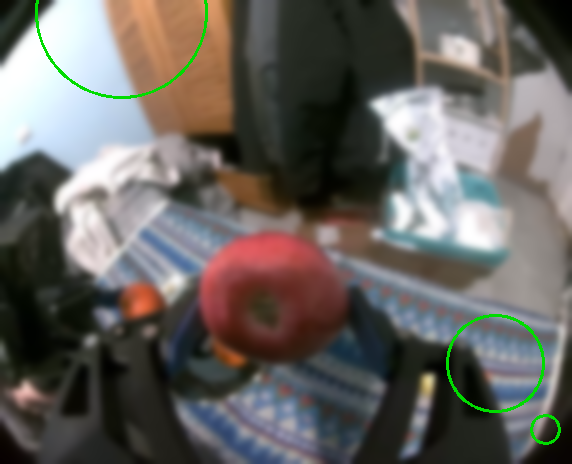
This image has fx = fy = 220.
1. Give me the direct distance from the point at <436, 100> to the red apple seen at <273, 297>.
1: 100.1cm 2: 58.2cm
2
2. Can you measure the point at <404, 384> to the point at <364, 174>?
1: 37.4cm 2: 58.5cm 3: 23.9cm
2
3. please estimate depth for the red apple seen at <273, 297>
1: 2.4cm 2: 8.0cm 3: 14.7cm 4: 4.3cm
2
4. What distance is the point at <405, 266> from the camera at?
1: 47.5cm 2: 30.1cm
1
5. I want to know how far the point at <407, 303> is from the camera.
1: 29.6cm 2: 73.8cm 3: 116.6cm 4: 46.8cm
1
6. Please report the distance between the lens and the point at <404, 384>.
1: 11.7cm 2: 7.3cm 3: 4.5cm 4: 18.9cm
3
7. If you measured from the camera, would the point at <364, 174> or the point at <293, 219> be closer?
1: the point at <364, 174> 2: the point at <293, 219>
1
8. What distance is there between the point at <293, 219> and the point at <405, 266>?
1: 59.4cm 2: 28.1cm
1
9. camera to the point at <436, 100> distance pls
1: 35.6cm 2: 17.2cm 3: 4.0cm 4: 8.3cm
1
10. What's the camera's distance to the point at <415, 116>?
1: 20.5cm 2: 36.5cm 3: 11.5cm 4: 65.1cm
2
